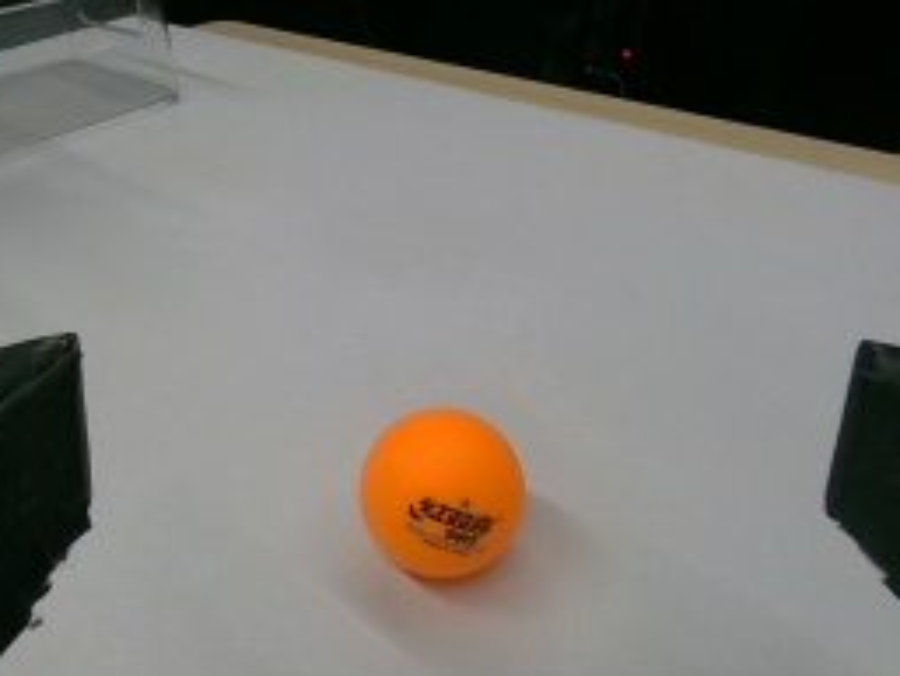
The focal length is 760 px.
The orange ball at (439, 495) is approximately 3.8 centimetres in width.
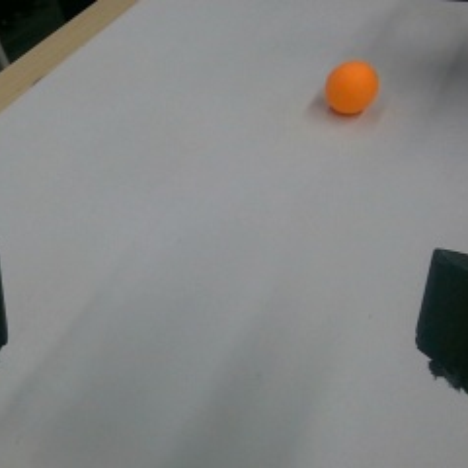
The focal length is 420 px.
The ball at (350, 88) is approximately 3.9 centimetres in width.
